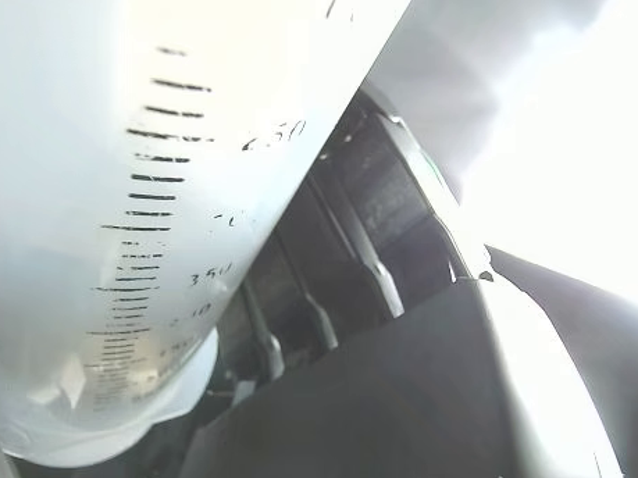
Prompt: Is it more than 80 centimetres from the camera to the surface at x=573, y=147? Answer yes or no.
Response: no

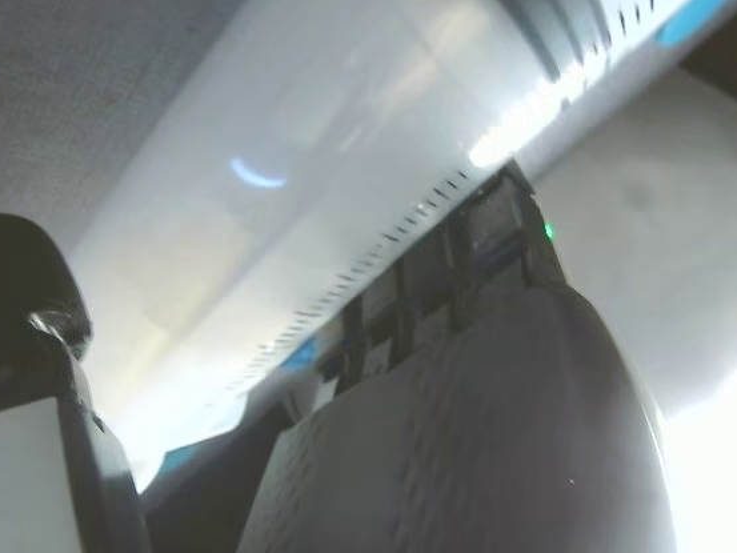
Prompt: Is it more than 17 centimetres from the camera to the surface at x=653, y=212? Answer yes or no.
Response: yes

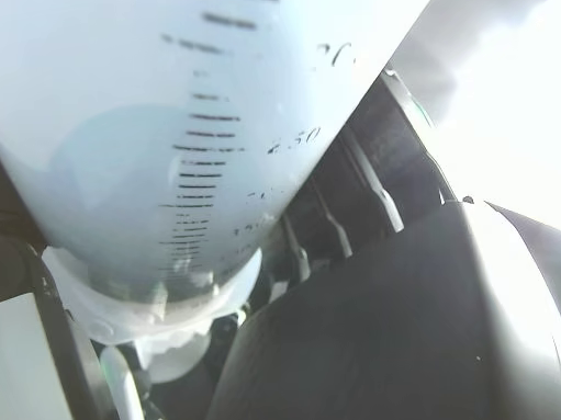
Prompt: Is it more than 16 centimetres from the camera to the surface at x=479, y=19? Answer yes or no.
Response: yes

